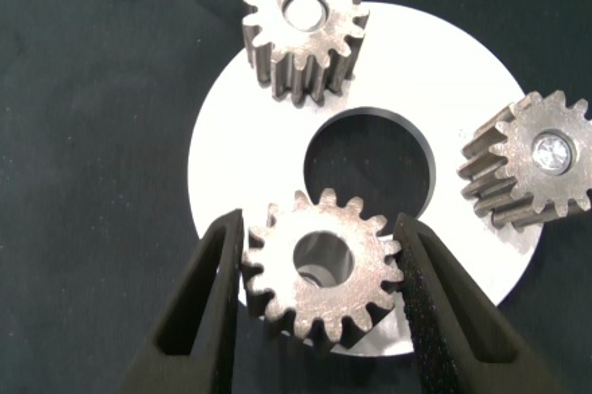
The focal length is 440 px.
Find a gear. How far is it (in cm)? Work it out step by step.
Location: (533, 167)
Edge pixels: (522, 100), (552, 219)
Apparent size = √((552 − 522)² + (219 − 100)²) = 123 px
Actual size ≈ 4.0 cm
Depth = focal length × actual size ÷ apparent size = 440 × 4.0 ÷ 123 = 14.3 cm
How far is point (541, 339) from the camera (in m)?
0.172
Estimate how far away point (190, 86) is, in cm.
17.8
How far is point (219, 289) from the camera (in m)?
0.090
